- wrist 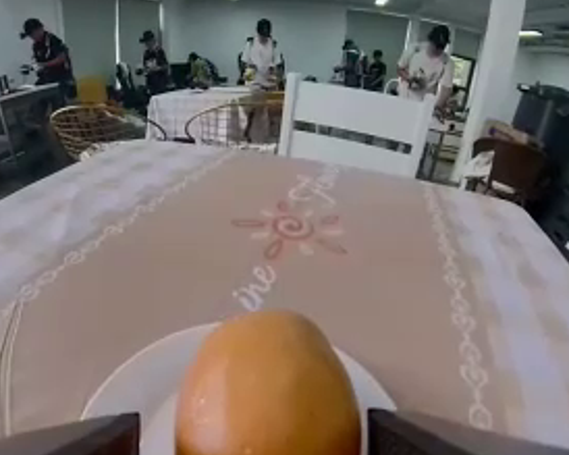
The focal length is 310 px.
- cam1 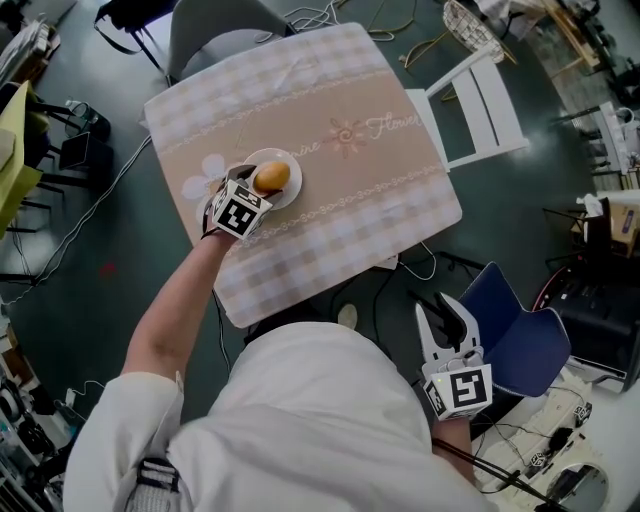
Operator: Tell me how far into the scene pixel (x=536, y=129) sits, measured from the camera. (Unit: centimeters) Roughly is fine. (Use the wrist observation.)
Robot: About 195 cm.
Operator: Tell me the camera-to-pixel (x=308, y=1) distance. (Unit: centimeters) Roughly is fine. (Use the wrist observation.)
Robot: About 523 cm.
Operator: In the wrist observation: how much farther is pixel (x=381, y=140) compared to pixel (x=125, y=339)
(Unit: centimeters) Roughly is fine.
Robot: About 60 cm.
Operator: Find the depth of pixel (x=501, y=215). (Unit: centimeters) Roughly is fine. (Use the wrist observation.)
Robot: About 40 cm.
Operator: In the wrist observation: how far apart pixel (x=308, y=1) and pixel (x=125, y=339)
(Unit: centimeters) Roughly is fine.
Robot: About 664 cm.
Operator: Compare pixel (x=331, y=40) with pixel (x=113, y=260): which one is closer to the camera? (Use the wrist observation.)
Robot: Pixel (x=113, y=260).
